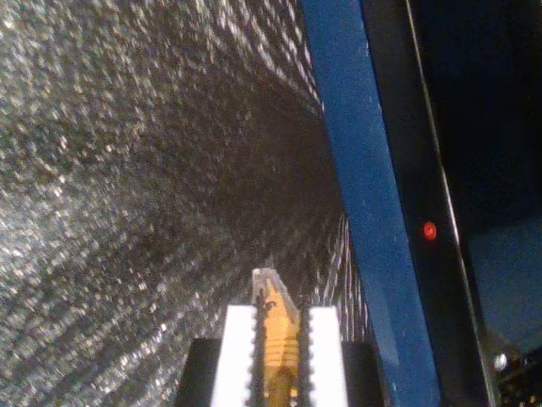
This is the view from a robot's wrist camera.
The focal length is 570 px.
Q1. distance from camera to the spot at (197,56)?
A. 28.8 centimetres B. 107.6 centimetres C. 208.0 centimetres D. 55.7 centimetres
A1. A

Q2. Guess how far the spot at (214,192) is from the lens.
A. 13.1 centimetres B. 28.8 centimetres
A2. B

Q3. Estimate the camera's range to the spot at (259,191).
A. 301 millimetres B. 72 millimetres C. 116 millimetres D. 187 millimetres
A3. A

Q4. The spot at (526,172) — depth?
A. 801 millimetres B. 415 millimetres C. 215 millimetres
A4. B

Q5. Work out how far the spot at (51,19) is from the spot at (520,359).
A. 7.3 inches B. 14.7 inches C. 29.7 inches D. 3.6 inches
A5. B

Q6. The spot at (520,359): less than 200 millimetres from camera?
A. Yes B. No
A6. B

